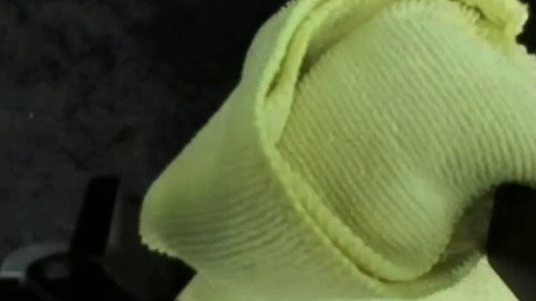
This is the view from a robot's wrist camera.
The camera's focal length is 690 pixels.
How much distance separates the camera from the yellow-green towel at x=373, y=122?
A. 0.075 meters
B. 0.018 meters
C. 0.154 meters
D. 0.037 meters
C
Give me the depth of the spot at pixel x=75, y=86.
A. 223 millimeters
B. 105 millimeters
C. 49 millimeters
A
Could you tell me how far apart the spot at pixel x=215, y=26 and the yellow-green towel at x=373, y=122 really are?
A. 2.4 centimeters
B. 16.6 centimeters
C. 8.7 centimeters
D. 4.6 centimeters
C
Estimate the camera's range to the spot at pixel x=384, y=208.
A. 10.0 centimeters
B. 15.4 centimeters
B
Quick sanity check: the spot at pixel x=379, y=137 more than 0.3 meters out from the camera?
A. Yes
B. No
B
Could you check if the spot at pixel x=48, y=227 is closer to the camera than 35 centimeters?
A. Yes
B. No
A
